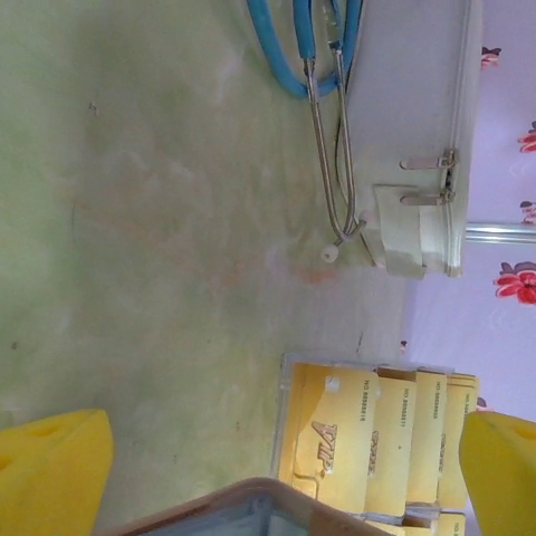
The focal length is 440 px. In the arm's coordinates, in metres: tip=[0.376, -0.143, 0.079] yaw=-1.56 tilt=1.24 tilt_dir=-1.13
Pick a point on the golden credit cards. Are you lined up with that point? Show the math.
Golden credit cards: at (381, 429)
Spot straight below the gripper: (61, 365)
Gap right in the picture ≈ 0.190 m
Gap up in the picture ≈ -0.094 m
Picture right, in the arm's axes = (cos(yaw), sin(yaw)) = (cos(-1.56), sin(-1.56)) = (0.011, -1.000)
Picture up, in the arm's axes = (-sin(yaw), cos(yaw)) = (1.000, 0.011)
Move = gap right · picture right + gap up · picture up = 0.190 · (0.011, -1.000) + (-0.094) · (1.000, 0.011) = (-0.092, -0.191) m
Goal = tip + move = (0.376, -0.143) + (-0.092, -0.191) = (0.284, -0.334) m
Length of the move = √((-0.092)² + (-0.191)²) = 0.212 m
Lined up (within 0.02 m)? 0.212 ≥ 0.02, so no
